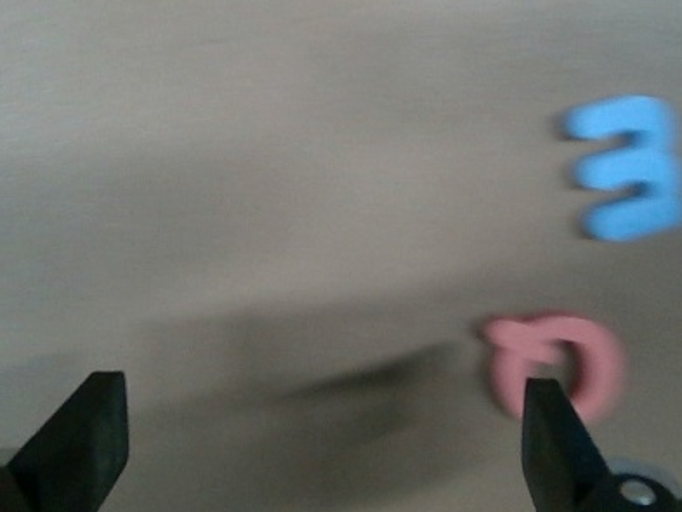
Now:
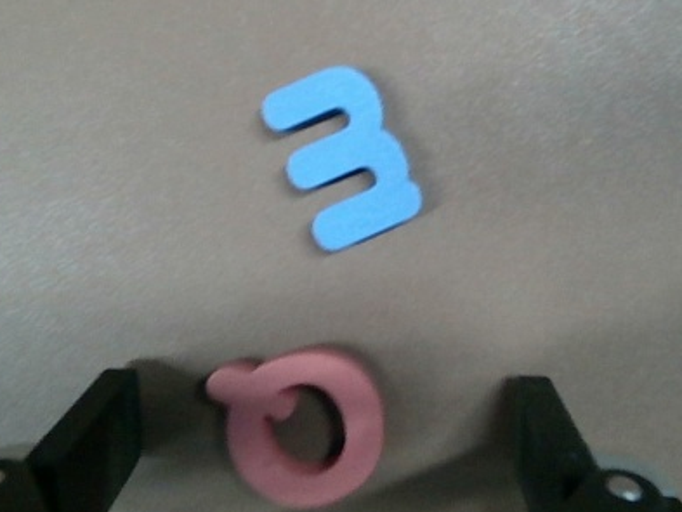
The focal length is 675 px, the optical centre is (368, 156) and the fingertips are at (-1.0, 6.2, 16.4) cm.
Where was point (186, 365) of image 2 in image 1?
[469, 310]
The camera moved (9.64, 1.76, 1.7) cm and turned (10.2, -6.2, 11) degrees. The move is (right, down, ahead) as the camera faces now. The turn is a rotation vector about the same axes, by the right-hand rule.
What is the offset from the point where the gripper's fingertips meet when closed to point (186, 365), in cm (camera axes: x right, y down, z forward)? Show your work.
Match in image 1: (469, 310)
Lens distortion: small
Without the rotation = (469, 310) rotated by (-10.2, 6.2, -11) degrees = (595, 416)
Parallax in x = 595 - 186 = 409 px
Pixels from centre = 595 - 368 = 227 px
Depth = (focal length × move right - pixels from centre × move ahead) / parallax = (675 × 9.64 - 227 × 1.7) / 409 = (6507 - 385.9) / 409 = 6121.1 / 409 = 15.0 cm
Right of the camera = (x - centre x) × depth / focal length = (186 - 368) × 15.0 / 675 = -4.0 cm
Down from the camera = (y - centre y) × depth / focal length = (365 - 156) × 15.0 / 675 = 4.6 cm
Offset = (right, down, depth) - fingertips = (-4.0, 4.6, 15.0) - (-1.0, 6.2, 16.4) = (-3.0, -1.6, -1.4) cm
Between the fingers? maybe
